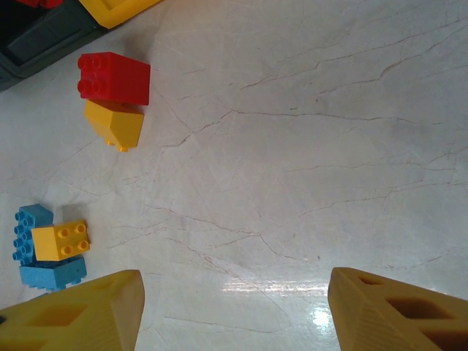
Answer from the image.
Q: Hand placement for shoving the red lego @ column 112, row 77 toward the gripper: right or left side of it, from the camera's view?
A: left
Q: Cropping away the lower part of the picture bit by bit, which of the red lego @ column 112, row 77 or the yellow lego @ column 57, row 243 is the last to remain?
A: the red lego
